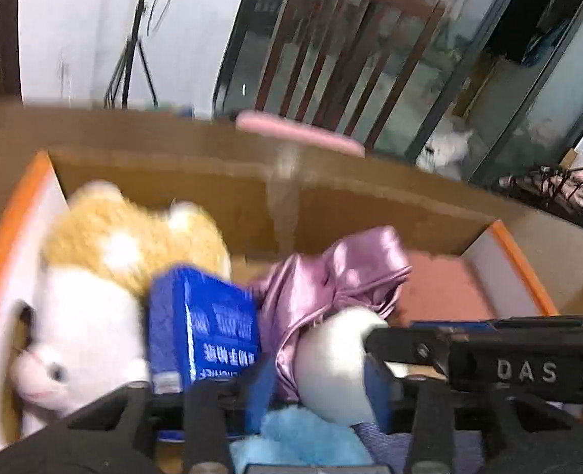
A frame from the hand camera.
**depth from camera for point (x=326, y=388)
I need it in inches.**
6.2 in.

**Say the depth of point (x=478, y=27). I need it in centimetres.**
157.3 cm.

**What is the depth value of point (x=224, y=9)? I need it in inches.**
54.4 in.

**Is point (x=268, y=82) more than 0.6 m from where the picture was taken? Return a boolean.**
True

